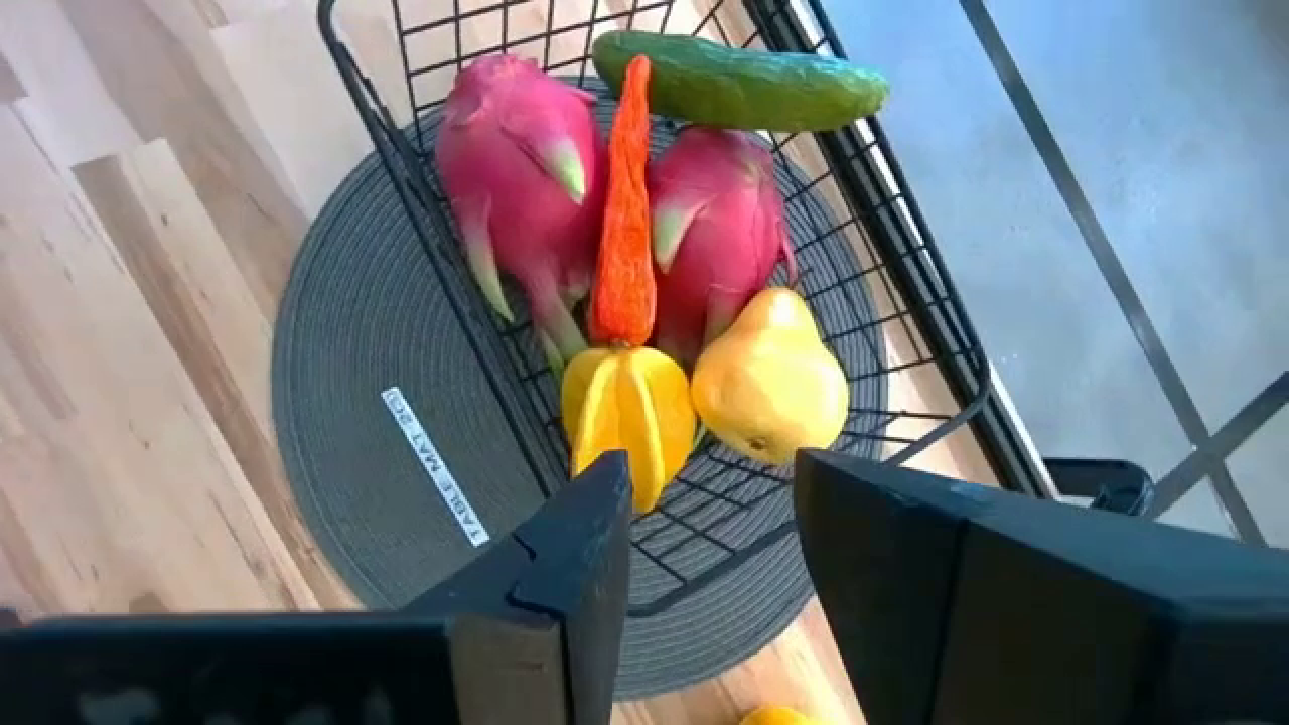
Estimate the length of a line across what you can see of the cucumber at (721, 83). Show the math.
Physical span ≈ 15.9 cm
Edge pixels: (595, 65), (880, 107)
Span in the image = sqrt((880 - 595)^2 + (107 - 65)^2) = 288 px
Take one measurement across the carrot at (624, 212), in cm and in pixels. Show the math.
Physical span ≈ 13.9 cm
Edge pixels: (624, 75), (624, 345)
Span in the image = 345 - 75 = 270 px
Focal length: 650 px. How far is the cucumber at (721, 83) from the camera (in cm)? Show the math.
Depth = focal length * physical span / span in the image = 650 * 15.9 / 288 = 35.9 cm
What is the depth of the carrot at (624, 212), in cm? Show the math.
Depth = focal length * physical span / span in the image = 650 * 13.9 / 270 = 33.5 cm
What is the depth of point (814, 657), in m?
0.414
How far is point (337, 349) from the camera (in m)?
0.352
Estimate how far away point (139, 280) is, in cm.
32.9
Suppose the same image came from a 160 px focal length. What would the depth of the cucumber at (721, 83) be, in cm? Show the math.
Depth = focal length * physical span / span in the image = 160 * 15.9 / 288 = 8.8 cm
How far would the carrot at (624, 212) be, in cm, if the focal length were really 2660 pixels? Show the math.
Depth = focal length * physical span / span in the image = 2660 * 13.9 / 270 = 136.9 cm
